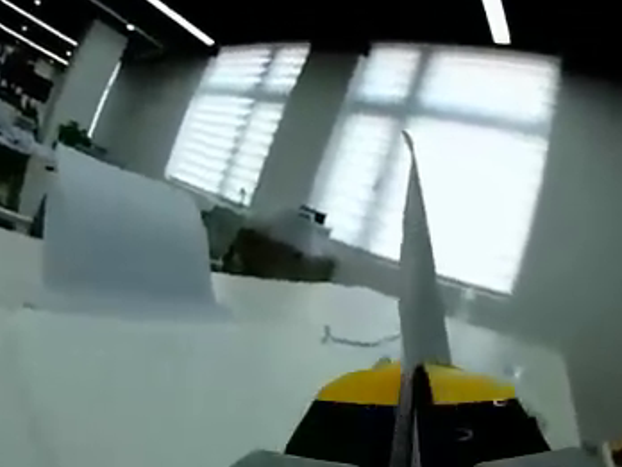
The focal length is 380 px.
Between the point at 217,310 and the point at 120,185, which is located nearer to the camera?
the point at 120,185

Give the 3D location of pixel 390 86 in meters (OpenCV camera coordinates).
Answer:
(0.635, -1.222, 2.934)

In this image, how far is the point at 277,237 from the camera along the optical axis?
2705mm

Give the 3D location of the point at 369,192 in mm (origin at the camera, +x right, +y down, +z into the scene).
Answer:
(451, -319, 2896)

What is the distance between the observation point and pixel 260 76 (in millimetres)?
3851

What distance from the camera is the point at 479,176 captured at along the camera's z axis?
2.423m

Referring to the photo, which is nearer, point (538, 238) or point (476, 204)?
point (538, 238)

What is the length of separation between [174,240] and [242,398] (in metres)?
0.218

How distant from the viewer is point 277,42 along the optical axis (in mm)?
3811

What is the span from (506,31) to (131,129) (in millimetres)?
5273

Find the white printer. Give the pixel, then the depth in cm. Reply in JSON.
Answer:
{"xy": [126, 237], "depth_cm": 37.2}

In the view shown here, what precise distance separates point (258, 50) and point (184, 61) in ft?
5.114

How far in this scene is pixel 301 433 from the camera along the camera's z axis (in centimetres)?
7.7

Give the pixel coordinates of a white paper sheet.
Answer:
[417,267]

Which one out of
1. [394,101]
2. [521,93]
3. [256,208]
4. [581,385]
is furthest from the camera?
[256,208]

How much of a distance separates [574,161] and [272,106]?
2799mm

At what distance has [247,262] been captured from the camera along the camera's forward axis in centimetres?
283.8

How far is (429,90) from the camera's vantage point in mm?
2734

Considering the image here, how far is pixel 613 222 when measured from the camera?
1.843 metres
